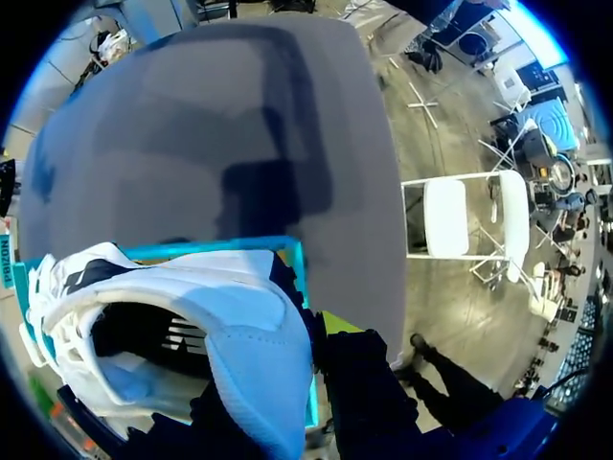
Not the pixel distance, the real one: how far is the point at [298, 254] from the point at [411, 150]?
The distance separating the point at [298, 254] and the point at [411, 150] is roughly 1.439 m.
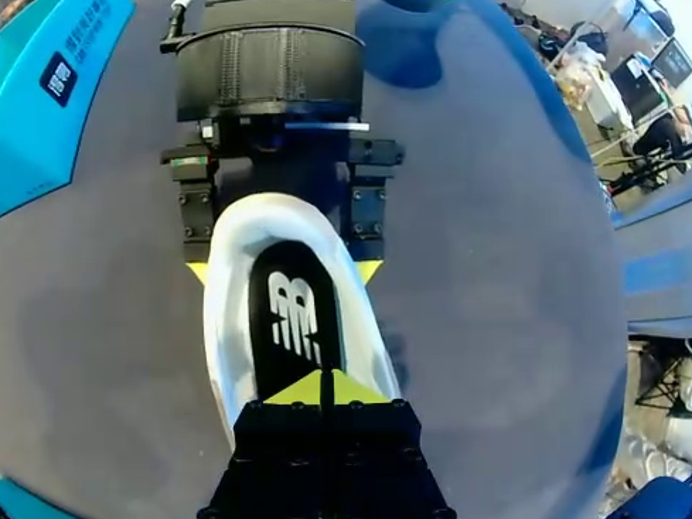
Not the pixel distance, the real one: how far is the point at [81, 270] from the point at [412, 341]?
The distance separating the point at [81, 270] and the point at [412, 341] is roughly 0.309 m.
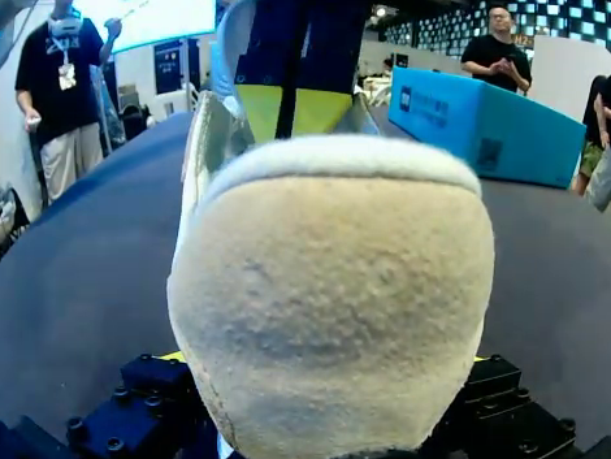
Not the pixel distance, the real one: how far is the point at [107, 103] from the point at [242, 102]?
The distance separating the point at [107, 103] and the point at [242, 102] is roughly 2.763 m.
